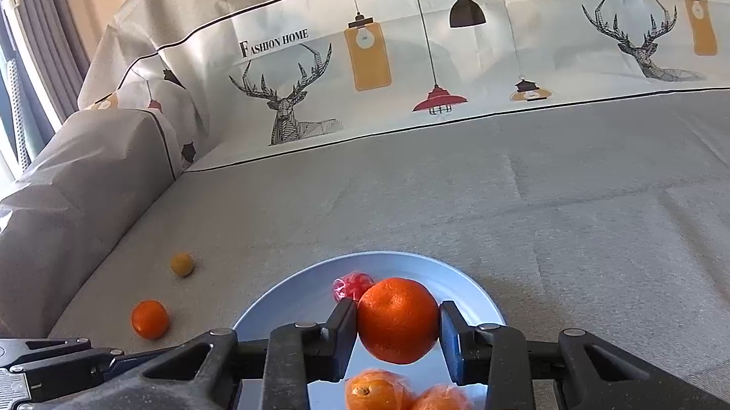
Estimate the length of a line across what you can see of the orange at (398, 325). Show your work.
True size ≈ 3.1 cm
Edge pixels: (398, 278), (398, 364)
Size in the image = 364 - 278 = 86 px
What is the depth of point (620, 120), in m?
0.42
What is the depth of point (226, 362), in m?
0.08
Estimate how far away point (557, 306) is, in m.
0.25
